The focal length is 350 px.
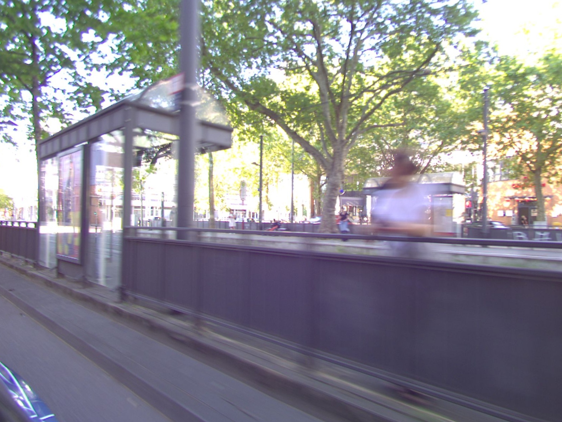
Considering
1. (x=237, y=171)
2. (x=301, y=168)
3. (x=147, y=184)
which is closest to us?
(x=147, y=184)

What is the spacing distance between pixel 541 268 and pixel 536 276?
132cm

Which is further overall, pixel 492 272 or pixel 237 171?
pixel 237 171

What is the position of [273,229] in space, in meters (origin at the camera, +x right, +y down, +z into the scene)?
(-0.06, 0.14, 2.81)

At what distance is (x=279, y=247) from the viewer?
50.6 ft

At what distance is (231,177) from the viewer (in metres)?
46.1

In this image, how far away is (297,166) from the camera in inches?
1566

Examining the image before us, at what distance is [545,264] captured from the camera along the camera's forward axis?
9.14m

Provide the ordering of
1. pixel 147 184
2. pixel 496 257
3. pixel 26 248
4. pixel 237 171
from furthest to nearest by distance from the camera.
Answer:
1. pixel 237 171
2. pixel 147 184
3. pixel 496 257
4. pixel 26 248

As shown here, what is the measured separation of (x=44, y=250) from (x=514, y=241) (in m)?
7.93

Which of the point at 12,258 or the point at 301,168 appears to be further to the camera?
the point at 301,168

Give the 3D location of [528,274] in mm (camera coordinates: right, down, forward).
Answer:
(5839, 1451, 8055)

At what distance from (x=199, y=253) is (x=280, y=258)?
3514mm

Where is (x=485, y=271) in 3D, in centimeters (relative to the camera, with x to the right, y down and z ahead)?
(450, 129, 760)

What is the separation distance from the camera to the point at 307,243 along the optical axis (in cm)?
1491

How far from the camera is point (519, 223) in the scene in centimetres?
1381

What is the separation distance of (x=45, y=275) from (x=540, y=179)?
108ft

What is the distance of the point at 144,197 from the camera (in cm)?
3061

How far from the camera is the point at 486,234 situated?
5.74 feet

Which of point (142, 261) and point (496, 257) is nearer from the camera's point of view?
point (142, 261)

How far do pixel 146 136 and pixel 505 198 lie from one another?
168 ft

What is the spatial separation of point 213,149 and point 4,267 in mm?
6545

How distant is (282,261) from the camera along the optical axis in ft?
35.6
